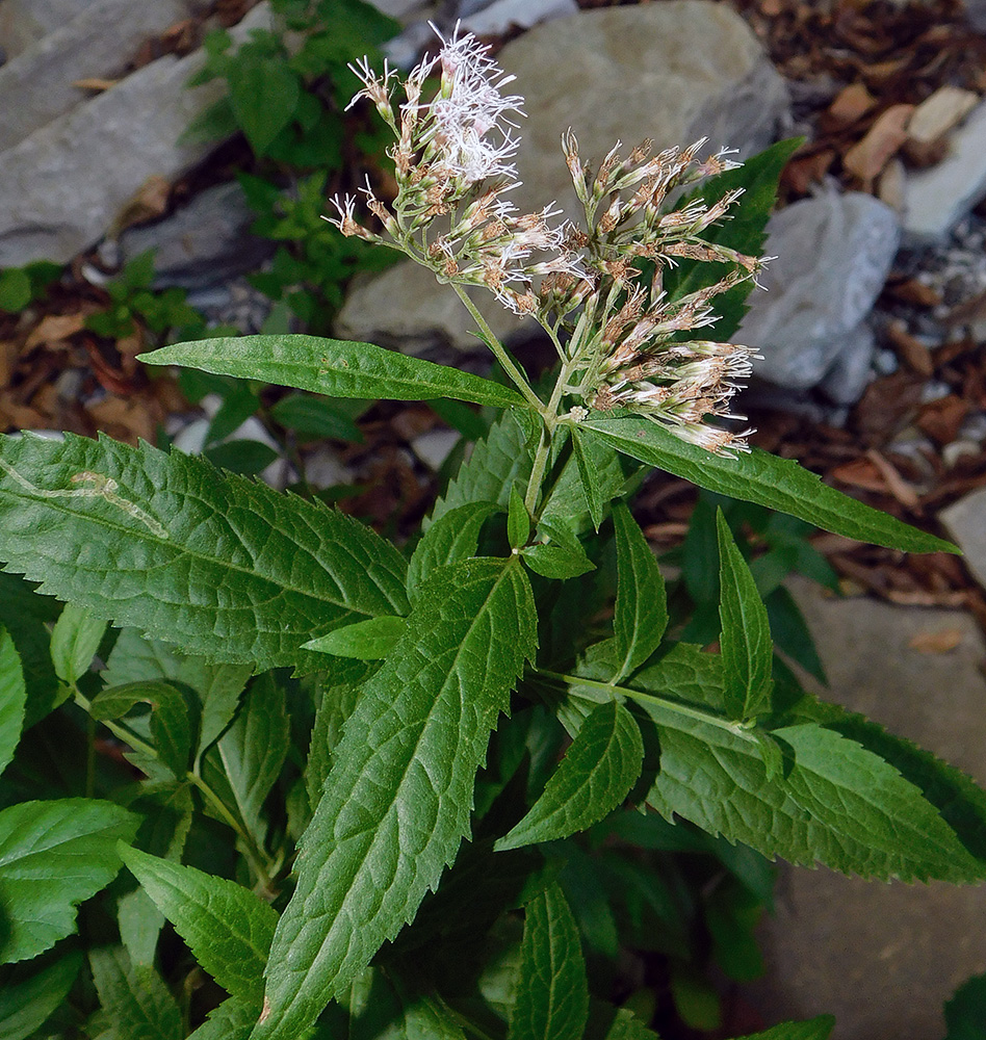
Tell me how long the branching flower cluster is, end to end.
9.3 cm

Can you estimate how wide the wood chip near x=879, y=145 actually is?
1.5 cm

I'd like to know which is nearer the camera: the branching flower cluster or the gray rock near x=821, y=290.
The branching flower cluster

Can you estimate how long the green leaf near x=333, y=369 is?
6.2 cm

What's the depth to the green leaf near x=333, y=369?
21.8 cm

